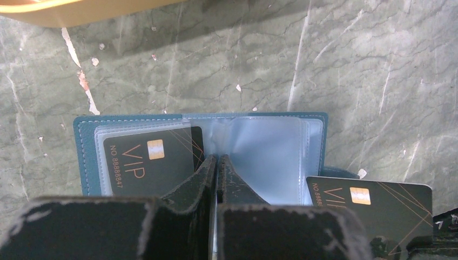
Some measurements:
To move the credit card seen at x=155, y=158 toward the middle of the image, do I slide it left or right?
Right
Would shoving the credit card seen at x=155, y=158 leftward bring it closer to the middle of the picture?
No
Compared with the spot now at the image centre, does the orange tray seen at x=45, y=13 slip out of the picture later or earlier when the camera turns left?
Later
